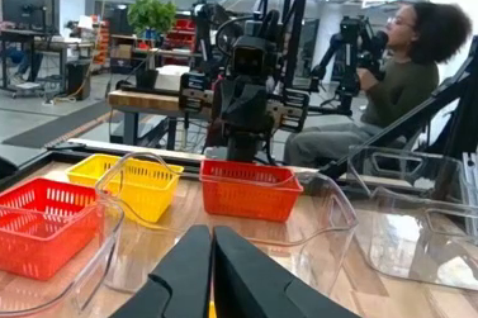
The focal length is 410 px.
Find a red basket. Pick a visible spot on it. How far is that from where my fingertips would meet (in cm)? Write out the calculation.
Where the fingertips would meet: at (217, 246), depth ~ 11.0 cm
Red basket: at (240, 198), depth ~ 63.7 cm
Forward = object depth - fingertip depth = 63.7 - 11.0 = 52.7 cm
Right of the fingertips ~ 8.5 cm
Down from the fingertips ~ 1.8 cm
Straight-line distance = sqrt(forward**2 + right**2 + down**2) = sqrt(52.7**2 + 8.5**2 + 1.8**2) = 53.4 cm
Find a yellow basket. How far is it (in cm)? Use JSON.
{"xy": [143, 197], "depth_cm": 59.6}
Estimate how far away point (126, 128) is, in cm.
198.9
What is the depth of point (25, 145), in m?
3.88
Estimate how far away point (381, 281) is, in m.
0.49
